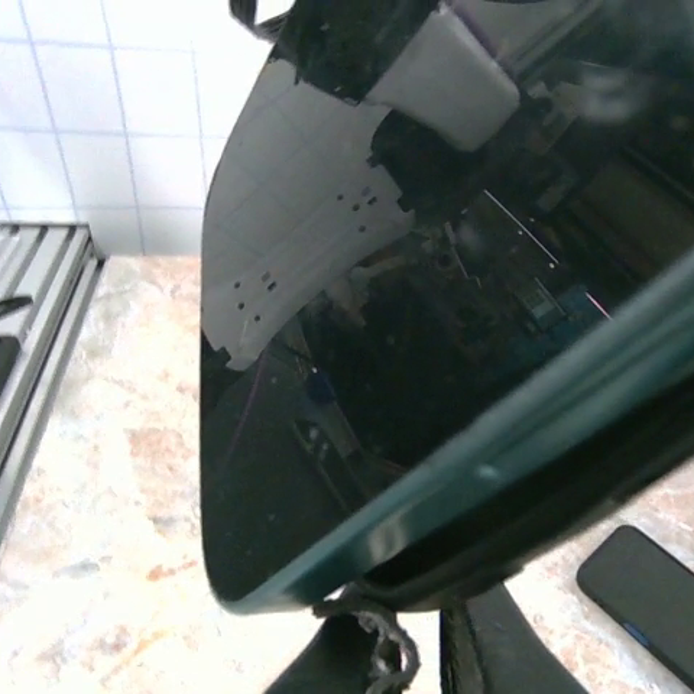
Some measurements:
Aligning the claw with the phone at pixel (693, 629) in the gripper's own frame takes 182 mm right and 257 mm down.
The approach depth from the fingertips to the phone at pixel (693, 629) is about 184 mm.
